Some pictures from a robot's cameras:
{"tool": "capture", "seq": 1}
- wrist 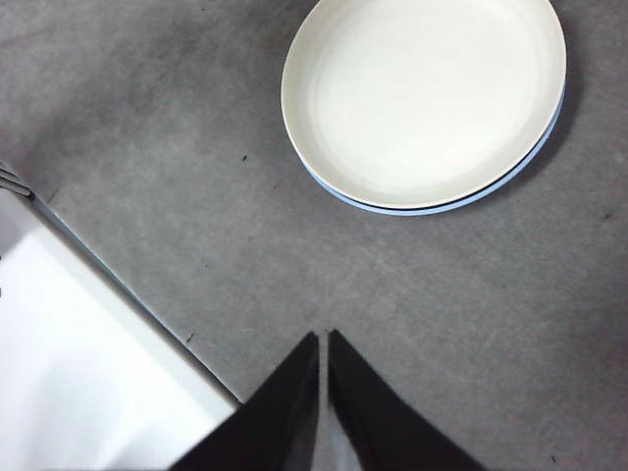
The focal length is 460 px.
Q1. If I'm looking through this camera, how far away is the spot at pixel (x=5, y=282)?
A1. 17.7in

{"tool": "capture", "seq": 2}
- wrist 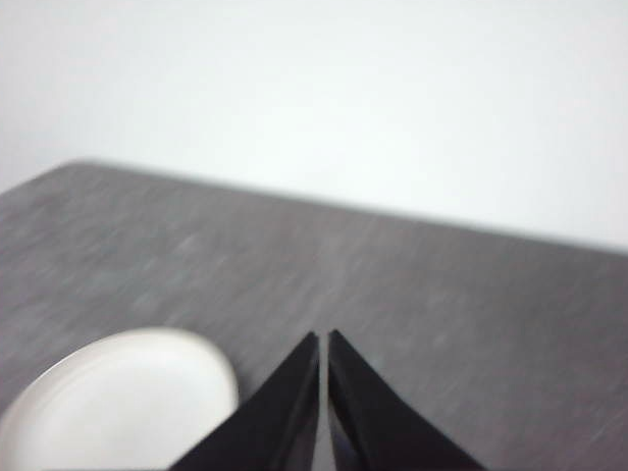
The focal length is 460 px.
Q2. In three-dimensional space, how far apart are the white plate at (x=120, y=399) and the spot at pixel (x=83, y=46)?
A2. 26.2in

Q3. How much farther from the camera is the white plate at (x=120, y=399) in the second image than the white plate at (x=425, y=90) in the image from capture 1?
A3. 4.3in

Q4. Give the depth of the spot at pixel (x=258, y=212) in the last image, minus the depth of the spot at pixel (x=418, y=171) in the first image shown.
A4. 18.1in

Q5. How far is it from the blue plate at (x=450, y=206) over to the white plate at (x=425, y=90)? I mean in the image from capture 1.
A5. 4.1in

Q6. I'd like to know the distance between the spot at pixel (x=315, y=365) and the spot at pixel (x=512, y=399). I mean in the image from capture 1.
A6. 9.1in

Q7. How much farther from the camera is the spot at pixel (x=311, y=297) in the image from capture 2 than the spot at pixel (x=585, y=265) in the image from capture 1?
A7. 12.3in

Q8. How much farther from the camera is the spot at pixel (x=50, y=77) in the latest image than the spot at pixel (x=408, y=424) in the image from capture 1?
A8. 32.5in

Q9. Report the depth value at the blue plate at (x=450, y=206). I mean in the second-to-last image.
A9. 12.2in

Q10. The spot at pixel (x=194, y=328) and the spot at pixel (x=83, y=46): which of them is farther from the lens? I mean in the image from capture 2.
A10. The spot at pixel (x=83, y=46)

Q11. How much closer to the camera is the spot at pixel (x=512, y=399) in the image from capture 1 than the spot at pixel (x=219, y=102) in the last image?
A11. 20.4in

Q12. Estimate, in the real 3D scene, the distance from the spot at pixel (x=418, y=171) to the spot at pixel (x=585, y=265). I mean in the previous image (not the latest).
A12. 5.0in

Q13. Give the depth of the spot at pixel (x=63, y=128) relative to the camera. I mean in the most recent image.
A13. 37.8in

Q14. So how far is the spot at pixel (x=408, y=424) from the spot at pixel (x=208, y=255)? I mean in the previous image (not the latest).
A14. 12.8in

